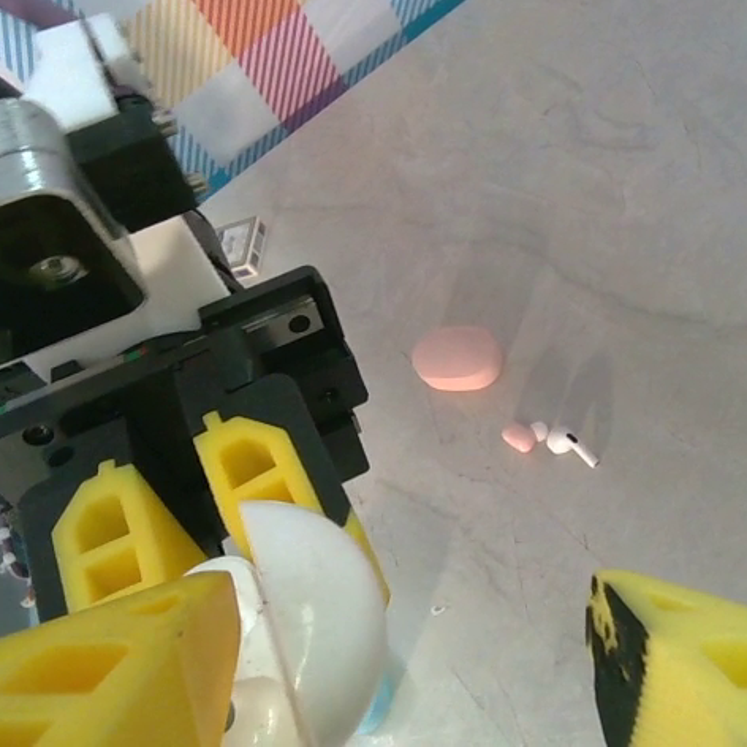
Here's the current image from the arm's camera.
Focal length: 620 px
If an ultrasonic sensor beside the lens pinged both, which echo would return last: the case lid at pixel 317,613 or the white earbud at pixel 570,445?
The white earbud
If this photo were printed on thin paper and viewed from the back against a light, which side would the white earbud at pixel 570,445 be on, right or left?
Left
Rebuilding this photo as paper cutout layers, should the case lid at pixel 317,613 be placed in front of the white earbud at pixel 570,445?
Yes
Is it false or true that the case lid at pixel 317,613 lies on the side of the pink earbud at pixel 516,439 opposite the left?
False
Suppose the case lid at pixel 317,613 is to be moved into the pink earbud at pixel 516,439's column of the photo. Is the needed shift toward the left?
No
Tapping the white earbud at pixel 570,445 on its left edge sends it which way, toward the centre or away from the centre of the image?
Away from the centre
